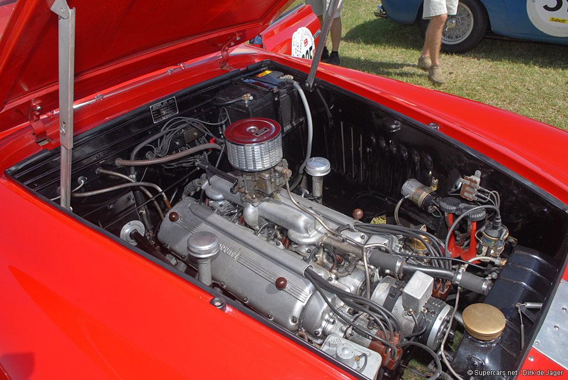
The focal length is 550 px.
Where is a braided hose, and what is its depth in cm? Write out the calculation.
Position in the image: (166, 157)
Edge pixels: (116, 164), (219, 146)
Size in the image = √((219 - 116)² + (164 - 146)²) = 105 px
True size ≈ 31.0 cm
Distance from the camera = focal length × true size / size in the image = 550 × 31.0 / 105 = 162.4 cm
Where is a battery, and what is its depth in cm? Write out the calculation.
Position in the image: (262, 99)
Edge pixels: (218, 92), (299, 105)
Size in the image = √((299 - 218)² + (105 - 92)²) = 82 px
True size ≈ 27.2 cm
Distance from the camera = focal length × true size / size in the image = 550 × 27.2 / 82 = 182.4 cm
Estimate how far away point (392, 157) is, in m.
1.734
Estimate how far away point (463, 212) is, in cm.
146.3
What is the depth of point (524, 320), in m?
1.229
